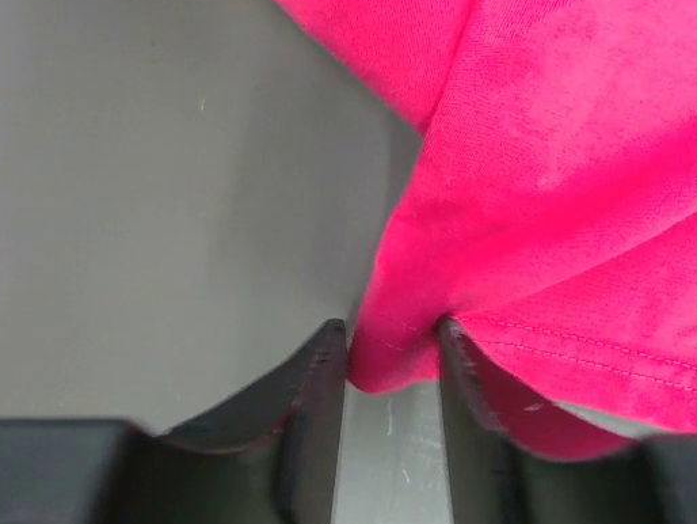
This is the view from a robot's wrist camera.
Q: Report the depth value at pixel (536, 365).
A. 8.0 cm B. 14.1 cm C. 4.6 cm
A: B
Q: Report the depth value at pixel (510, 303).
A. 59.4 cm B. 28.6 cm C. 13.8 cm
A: C
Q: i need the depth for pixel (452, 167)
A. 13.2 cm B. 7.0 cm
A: A
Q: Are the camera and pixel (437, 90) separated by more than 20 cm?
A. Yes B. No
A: B
